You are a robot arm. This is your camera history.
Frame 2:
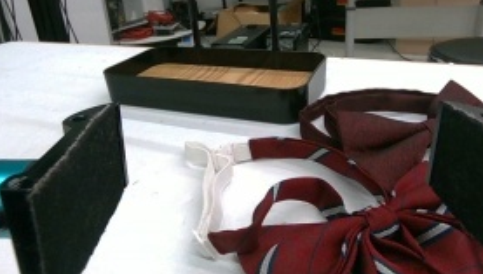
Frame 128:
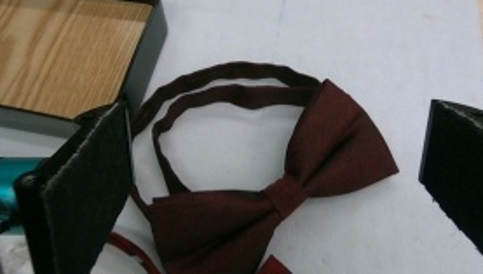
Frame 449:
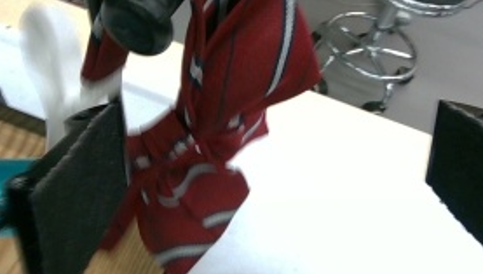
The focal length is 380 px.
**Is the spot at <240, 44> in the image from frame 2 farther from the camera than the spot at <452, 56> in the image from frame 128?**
Yes.

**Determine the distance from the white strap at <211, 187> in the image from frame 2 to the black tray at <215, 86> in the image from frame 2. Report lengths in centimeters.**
11.3 centimeters.

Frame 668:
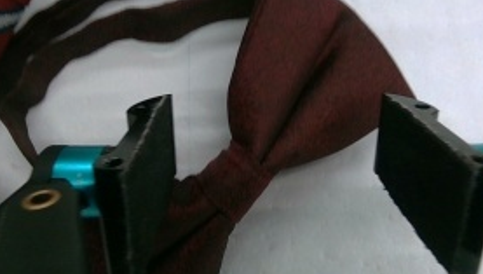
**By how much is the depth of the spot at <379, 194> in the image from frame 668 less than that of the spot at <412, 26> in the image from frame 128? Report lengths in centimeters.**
11.7 centimeters.

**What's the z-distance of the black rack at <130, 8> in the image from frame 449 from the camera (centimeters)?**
6.4 centimeters.

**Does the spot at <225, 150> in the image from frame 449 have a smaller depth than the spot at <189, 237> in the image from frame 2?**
Yes.

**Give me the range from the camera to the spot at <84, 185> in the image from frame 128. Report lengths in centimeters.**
7.5 centimeters.

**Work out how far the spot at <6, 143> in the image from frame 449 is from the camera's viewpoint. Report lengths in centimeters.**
23.4 centimeters.

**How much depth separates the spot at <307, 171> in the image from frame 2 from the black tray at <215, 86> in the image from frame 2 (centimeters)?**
6.5 centimeters.

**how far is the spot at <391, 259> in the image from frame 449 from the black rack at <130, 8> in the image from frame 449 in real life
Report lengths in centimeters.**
24.1 centimeters.

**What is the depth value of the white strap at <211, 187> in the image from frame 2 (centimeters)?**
21.3 centimeters.

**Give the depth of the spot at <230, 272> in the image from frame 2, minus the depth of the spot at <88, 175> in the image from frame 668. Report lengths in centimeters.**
10.3 centimeters.

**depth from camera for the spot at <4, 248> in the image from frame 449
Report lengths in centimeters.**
20.2 centimeters.

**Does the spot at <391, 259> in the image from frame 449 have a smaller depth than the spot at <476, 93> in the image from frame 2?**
Yes.

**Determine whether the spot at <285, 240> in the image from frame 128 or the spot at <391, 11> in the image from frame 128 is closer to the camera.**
The spot at <285, 240> in the image from frame 128.

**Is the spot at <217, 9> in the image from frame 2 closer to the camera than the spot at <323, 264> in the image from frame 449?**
No.

